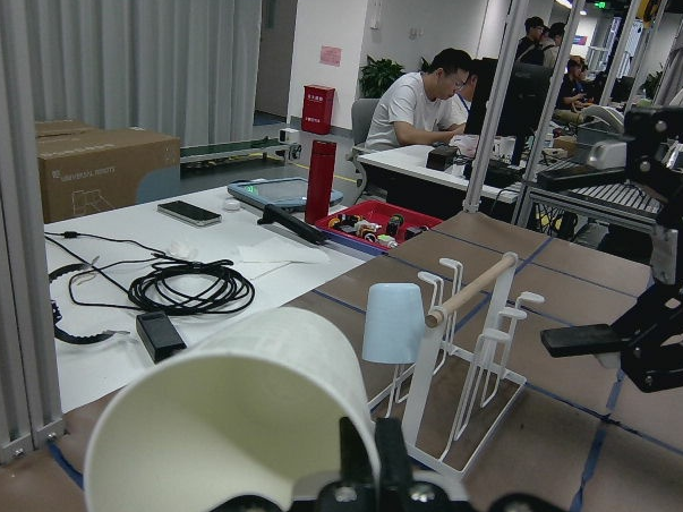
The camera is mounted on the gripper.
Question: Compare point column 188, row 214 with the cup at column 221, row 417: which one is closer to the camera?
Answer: the cup at column 221, row 417

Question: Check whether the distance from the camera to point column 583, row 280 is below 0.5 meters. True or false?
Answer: false

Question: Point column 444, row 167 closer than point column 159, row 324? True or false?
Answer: false

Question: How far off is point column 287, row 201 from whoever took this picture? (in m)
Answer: roughly 1.45 meters

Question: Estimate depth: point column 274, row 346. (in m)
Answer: roughly 0.15 meters

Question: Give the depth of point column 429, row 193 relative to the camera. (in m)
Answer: roughly 2.15 meters

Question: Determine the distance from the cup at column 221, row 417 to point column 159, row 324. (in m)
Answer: roughly 0.67 meters

